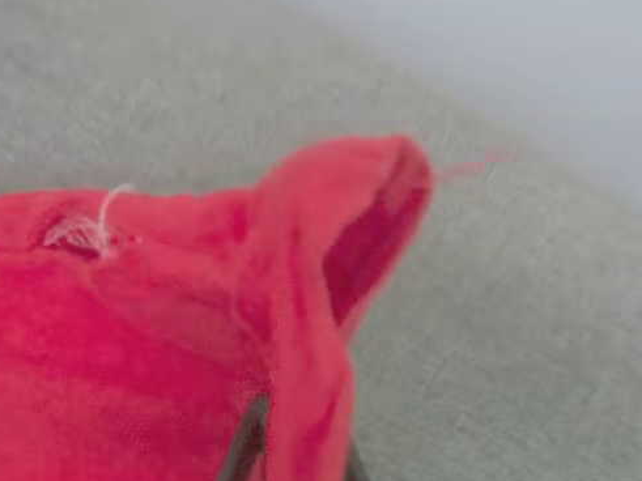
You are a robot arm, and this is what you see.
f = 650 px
Pixel (466,28) is how far from the camera? In centimeters, please.
38.7 cm or so.
Pixel (0,156) is how far from the camera? In centimeters, please.
22.6 cm or so.
Pixel (473,39) is how far from the camera? In centimeters, please.
39.1 cm or so.
Pixel (579,297) is how far from the camera? In centimeters, please.
24.5 cm or so.
Pixel (266,45) is how far from the camera? In centimeters, please.
27.1 cm or so.
Pixel (103,126) is how far from the camera? In centimeters, please.
23.8 cm or so.
From pixel (466,28), how far is pixel (579,297)? In centimeters, please.
approx 20.0 cm
Please verify whether the lens is less than 19 cm from pixel (154,5). Write 1 for yes and 0 for no.
0
